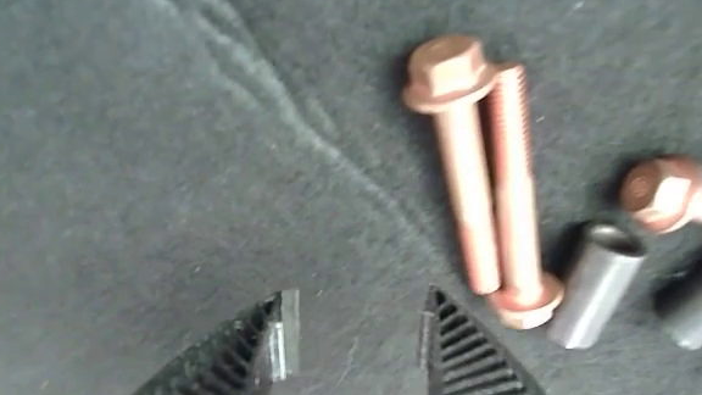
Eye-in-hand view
### What length does the short grey metal sleeve seen at (612, 254) have?
(a) 14.1 centimeters (b) 5.5 centimeters (c) 3.4 centimeters (d) 8.8 centimeters
c

### What's the distance from my viewpoint to the short grey metal sleeve seen at (612, 254)?
(a) 13.6 centimeters (b) 23.0 centimeters
a

### I'd like to know the distance between the copper hex-head bolt seen at (666, 192) and the short grey metal sleeve seen at (612, 254). Use centimetres.
1.9 centimeters

